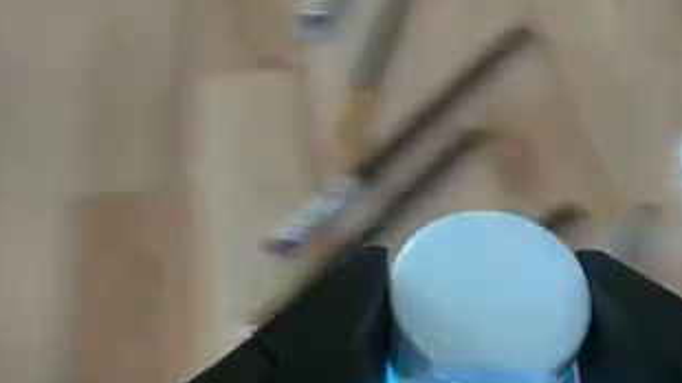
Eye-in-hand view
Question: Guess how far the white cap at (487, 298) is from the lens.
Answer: 3.6 in

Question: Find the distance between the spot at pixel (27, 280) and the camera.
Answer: 9.1 in

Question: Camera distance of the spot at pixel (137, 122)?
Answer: 10.5 in

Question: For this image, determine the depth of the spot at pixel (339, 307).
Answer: 3.3 in

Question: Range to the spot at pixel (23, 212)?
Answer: 9.7 in

